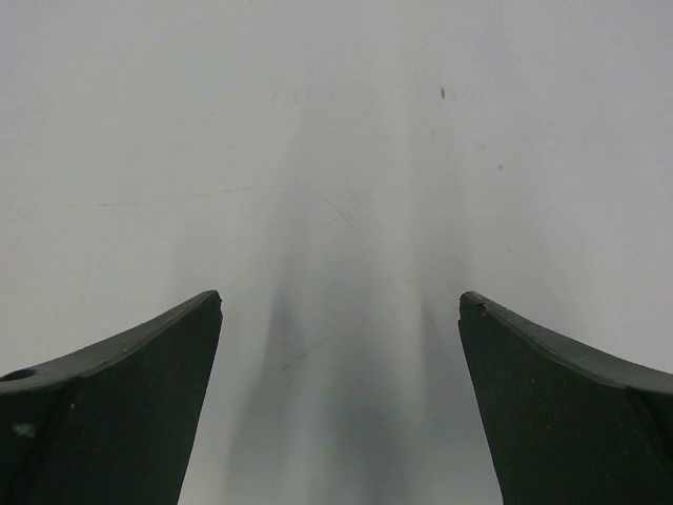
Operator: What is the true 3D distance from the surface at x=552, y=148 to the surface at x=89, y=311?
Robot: ~10.3 inches
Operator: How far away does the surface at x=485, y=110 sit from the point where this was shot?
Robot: 9.5 inches.
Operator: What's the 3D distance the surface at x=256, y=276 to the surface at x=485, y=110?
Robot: About 6.4 inches.
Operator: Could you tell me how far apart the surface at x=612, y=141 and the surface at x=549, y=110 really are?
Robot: Around 1.5 inches, point to point.
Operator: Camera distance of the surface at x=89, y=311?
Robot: That's 8.3 inches.
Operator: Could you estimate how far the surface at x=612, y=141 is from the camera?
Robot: It's about 8.8 inches away.
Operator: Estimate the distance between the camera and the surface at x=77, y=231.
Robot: Estimated at 9.1 inches.
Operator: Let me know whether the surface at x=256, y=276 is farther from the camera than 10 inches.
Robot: No
